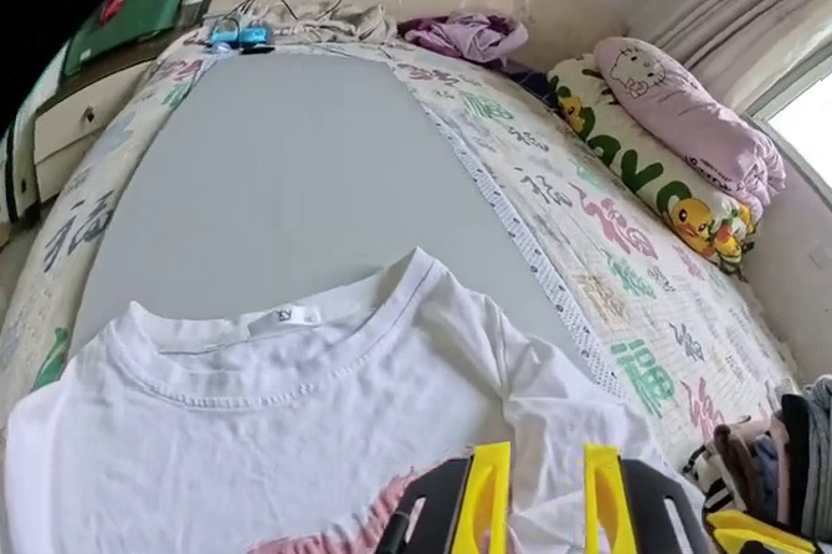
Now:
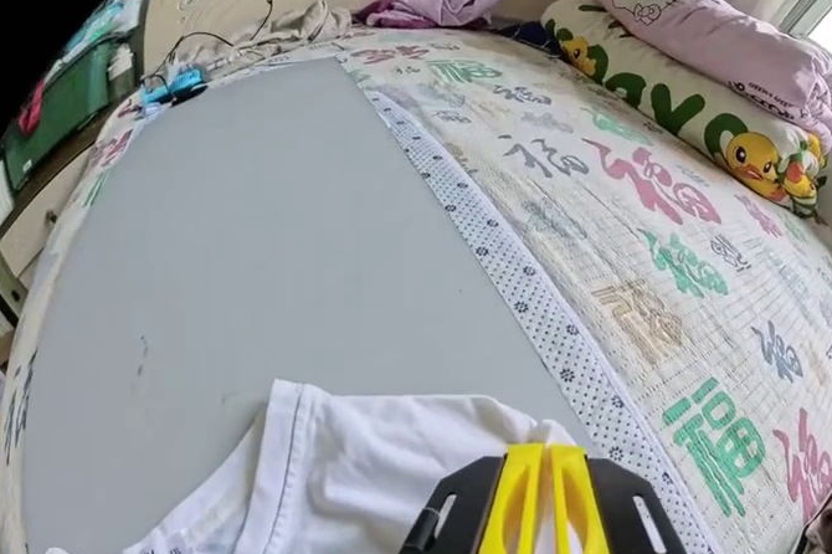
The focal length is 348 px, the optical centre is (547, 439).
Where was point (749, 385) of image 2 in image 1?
[665, 351]
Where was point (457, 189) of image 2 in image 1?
[494, 194]
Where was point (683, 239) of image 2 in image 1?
[630, 262]
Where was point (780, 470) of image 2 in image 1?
[685, 404]
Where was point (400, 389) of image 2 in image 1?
[472, 284]
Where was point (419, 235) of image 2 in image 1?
[475, 213]
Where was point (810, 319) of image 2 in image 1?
[715, 334]
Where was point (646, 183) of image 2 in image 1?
[608, 222]
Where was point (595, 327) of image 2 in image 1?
[574, 292]
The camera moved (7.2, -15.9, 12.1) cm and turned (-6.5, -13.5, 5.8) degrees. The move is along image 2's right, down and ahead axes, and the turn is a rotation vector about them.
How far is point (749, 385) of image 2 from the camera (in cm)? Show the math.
In image 1: (665, 351)
Lens distortion: too large to triangulate
Depth ≈ 32.2 cm
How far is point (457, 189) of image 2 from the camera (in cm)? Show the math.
In image 1: (494, 194)
Lens distortion: too large to triangulate
Depth ≈ 28.6 cm
